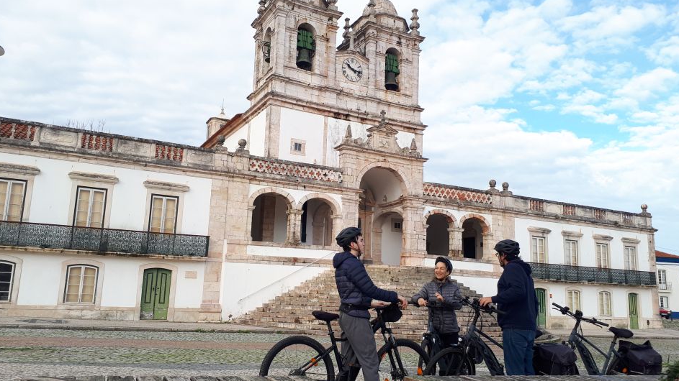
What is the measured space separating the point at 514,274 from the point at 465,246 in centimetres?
2309

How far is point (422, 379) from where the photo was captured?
3.83 metres

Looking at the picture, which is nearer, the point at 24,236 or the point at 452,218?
the point at 24,236

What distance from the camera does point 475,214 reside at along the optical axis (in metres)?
24.9

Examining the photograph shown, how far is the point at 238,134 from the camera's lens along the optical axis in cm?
2830

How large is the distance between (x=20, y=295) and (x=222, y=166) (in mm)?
7387

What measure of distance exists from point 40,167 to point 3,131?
1503 millimetres

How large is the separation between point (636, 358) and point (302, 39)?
22.3m

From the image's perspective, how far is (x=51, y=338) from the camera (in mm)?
10941

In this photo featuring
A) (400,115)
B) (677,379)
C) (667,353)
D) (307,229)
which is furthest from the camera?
(400,115)

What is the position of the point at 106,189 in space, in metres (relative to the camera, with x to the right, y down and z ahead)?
(-7.56, -0.04, 17.93)

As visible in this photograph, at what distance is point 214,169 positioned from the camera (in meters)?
19.4

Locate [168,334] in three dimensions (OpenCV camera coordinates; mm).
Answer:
(-4154, 3514, 13417)

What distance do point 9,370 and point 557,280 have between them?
2372 centimetres

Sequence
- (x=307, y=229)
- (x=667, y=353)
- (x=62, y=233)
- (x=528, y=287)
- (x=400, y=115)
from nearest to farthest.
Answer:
1. (x=528, y=287)
2. (x=667, y=353)
3. (x=62, y=233)
4. (x=307, y=229)
5. (x=400, y=115)

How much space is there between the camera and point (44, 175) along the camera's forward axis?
17.2m

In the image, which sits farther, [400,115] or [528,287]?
[400,115]

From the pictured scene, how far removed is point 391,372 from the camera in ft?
18.0

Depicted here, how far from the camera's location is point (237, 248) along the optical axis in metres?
19.3

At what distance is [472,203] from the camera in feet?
81.2

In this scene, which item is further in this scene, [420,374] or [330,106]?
[330,106]

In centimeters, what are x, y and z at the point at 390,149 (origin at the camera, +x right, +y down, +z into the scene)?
(216, -175, 2320)

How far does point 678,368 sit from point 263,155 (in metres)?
21.0
